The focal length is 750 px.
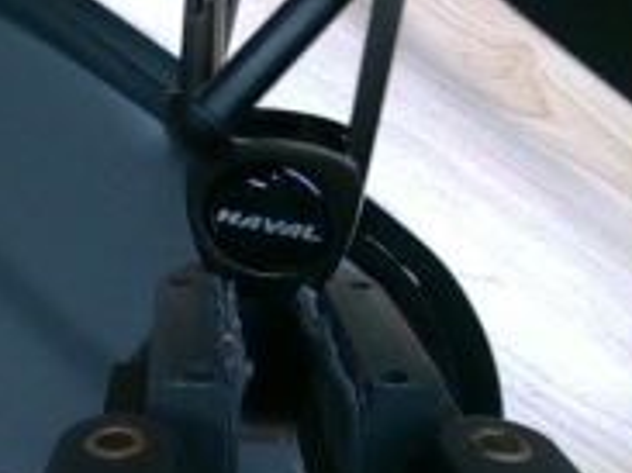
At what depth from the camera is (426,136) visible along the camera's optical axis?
28.3 cm

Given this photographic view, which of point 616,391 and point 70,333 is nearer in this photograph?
point 70,333

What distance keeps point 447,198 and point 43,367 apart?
154 mm

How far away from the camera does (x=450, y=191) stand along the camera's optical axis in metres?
0.282

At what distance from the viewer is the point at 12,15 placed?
0.832ft

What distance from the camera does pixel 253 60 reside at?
80 millimetres

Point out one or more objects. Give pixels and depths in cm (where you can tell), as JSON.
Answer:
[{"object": "black key tag marked NAVAL", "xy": [264, 212]}, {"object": "stand", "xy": [298, 8], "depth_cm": 8.1}]

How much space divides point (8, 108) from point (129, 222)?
0.188 ft

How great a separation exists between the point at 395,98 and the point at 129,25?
0.098 m

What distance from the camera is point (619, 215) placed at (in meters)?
0.294

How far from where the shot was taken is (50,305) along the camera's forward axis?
9.58 inches

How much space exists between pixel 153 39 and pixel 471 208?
12.8 centimetres

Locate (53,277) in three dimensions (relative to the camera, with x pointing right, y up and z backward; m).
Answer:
(-0.089, -0.014, -0.245)

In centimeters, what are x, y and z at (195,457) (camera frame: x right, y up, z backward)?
(-1.2, -2.3, -7.5)

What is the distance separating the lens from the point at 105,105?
0.257 meters

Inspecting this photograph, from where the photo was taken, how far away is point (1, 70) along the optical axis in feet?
0.823

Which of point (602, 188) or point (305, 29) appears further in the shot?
point (602, 188)
